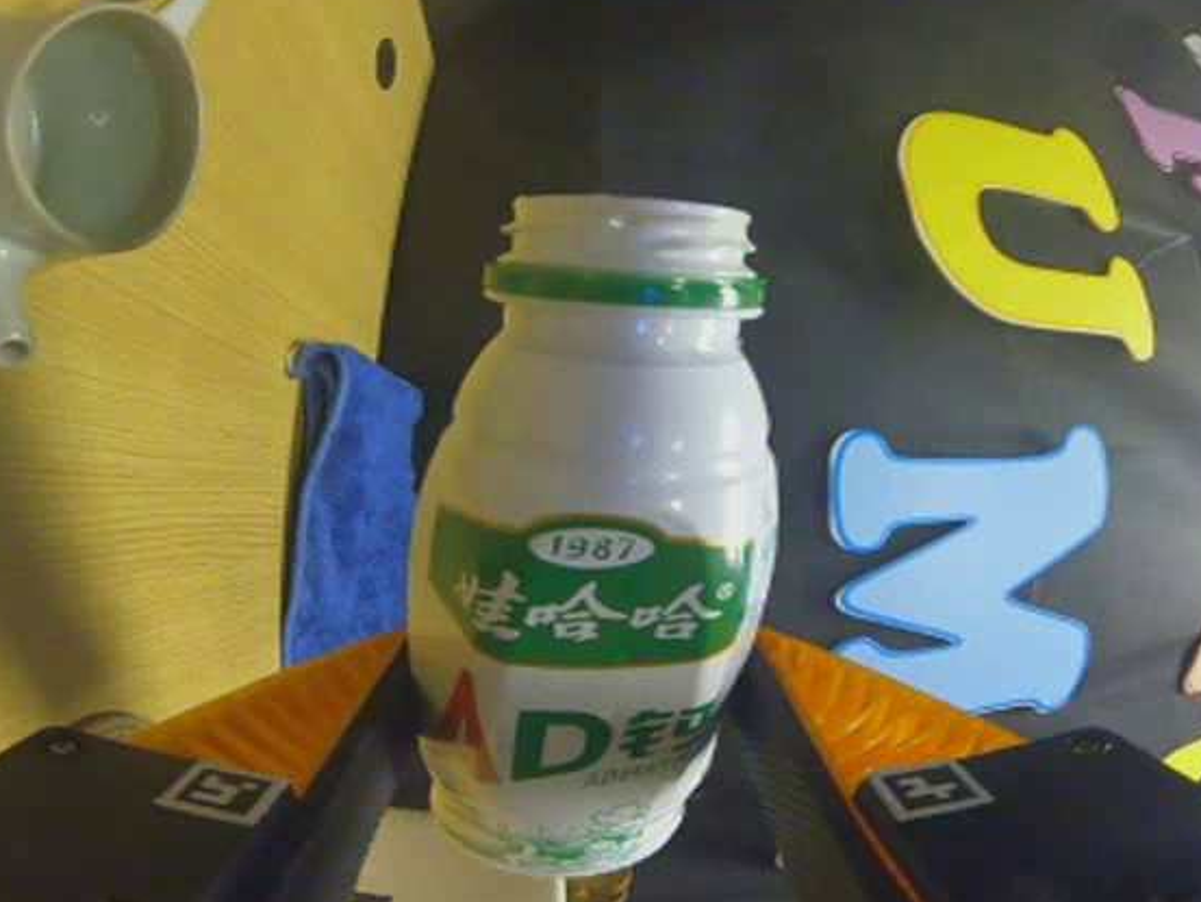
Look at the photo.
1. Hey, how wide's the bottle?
5.4 cm
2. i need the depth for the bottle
9.2 cm
